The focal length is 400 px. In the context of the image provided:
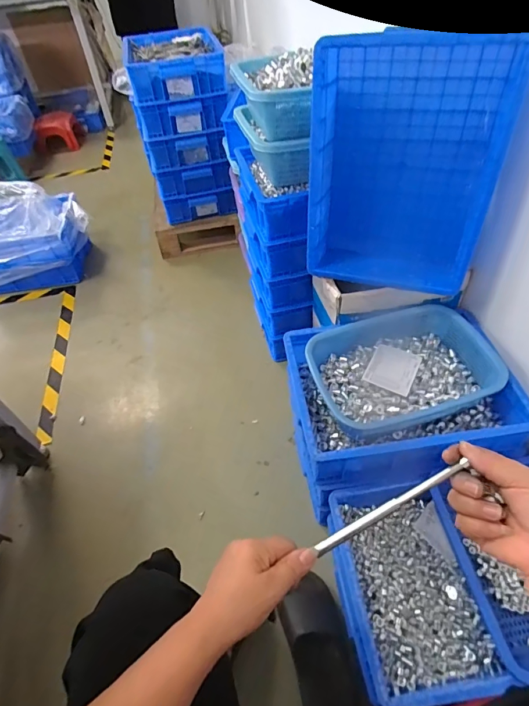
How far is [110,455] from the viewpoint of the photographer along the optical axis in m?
1.07

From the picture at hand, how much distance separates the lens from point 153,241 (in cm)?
158.3

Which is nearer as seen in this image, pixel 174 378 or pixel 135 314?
pixel 174 378

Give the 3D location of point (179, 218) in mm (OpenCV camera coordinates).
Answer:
(-334, -532, 1584)

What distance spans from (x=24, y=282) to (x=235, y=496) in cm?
118.4

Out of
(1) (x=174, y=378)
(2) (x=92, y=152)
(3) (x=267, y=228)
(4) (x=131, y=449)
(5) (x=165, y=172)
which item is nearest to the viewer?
(3) (x=267, y=228)

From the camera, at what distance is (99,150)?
234.5 cm

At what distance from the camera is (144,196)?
79.94 inches

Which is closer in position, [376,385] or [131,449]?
[376,385]

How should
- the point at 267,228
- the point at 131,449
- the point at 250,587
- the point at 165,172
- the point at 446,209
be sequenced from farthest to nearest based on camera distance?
the point at 165,172
the point at 131,449
the point at 267,228
the point at 446,209
the point at 250,587

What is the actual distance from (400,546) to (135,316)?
1134mm

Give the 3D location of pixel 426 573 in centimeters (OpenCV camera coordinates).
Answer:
(28.2, 38.3, 69.5)

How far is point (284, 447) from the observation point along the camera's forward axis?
1043 millimetres

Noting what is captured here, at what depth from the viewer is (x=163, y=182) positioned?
1.48 meters

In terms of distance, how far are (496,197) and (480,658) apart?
77.3 centimetres

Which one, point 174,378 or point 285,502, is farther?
point 174,378

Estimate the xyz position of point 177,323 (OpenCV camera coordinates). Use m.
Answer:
(-0.287, -0.098, 1.316)

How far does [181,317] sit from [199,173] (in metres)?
0.57

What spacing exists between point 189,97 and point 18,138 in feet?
4.06

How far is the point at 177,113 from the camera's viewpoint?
4.345 ft

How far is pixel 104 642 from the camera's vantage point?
38.8cm

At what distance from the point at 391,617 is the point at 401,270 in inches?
25.25

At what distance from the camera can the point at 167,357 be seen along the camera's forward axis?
4.133 ft
